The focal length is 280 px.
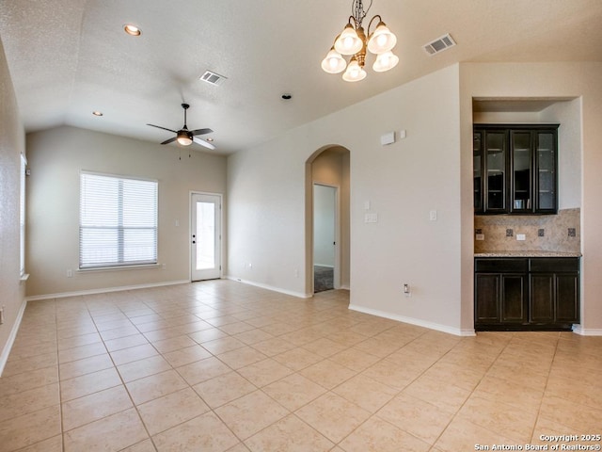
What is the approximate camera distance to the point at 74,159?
5.46 m

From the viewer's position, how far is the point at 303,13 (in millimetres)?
2555

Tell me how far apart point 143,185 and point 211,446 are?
592 centimetres

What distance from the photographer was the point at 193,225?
7.02 m

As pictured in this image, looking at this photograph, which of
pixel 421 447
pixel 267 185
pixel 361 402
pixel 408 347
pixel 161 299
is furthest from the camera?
pixel 267 185

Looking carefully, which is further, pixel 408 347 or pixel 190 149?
pixel 190 149

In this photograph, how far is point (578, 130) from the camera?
350cm

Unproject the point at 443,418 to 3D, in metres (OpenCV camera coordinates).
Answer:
(0.96, 1.30, 1.92)

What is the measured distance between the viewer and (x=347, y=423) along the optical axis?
188 centimetres

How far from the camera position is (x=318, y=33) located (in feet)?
9.23

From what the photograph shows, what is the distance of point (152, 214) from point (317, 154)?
3.97 m

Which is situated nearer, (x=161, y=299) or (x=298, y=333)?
(x=298, y=333)

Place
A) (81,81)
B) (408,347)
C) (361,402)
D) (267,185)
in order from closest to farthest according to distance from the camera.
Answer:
(361,402) → (408,347) → (81,81) → (267,185)

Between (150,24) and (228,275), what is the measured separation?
5.83m

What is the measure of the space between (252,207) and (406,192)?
382 centimetres

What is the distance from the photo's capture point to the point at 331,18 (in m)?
2.61

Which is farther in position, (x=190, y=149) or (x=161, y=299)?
(x=190, y=149)

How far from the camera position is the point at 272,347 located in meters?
3.11

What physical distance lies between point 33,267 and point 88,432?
187 inches

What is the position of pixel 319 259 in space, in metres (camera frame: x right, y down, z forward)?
(0.64, 1.17, 9.93)

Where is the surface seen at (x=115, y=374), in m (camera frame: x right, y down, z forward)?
(-1.65, 1.31, 2.52)

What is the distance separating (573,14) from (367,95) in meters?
2.20

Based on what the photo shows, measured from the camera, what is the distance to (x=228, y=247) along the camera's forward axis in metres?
7.55
